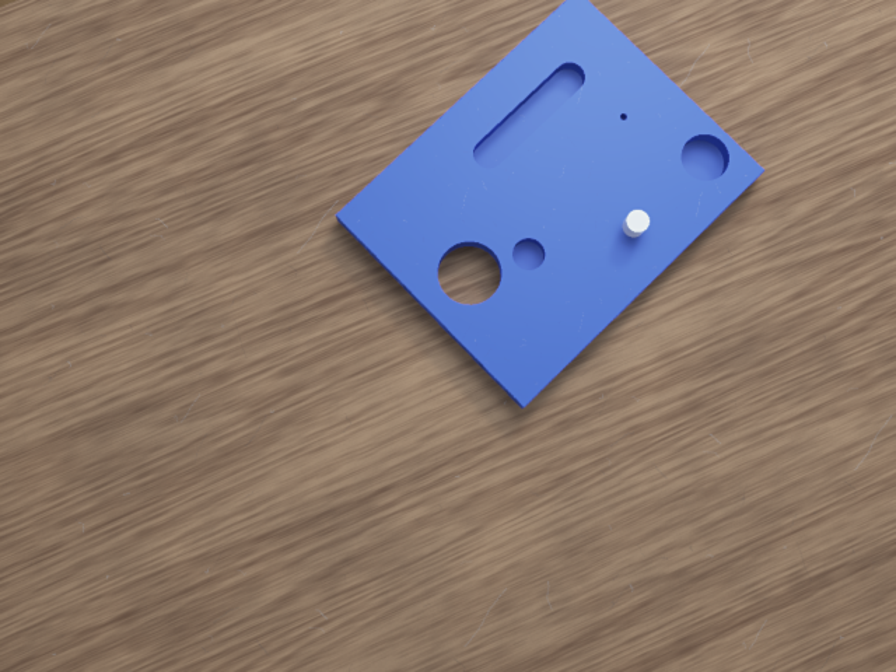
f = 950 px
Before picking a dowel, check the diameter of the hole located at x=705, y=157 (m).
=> 0.029 m.
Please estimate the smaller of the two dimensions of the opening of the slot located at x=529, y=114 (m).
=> 0.019 m.
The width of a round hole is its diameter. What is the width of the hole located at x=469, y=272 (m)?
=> 0.038 m.
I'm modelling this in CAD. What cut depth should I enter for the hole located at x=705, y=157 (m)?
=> 0.011 m.
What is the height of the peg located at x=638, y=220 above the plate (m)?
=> 0.013 m.
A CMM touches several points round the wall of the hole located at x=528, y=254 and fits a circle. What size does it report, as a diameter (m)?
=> 0.019 m.
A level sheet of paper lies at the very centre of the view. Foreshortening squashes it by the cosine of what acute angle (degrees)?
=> 7 deg.
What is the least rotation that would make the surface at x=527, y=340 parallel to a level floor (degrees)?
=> 0 deg.
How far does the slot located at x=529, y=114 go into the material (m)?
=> 0.010 m.
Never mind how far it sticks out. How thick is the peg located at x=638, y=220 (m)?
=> 0.013 m.
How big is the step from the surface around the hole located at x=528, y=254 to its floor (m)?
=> 0.009 m.
